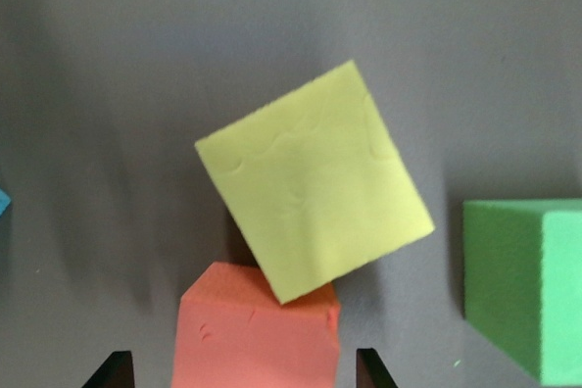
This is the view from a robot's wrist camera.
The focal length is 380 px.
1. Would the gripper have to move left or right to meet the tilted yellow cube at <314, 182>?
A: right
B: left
A
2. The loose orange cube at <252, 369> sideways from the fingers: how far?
0.4 cm to the right
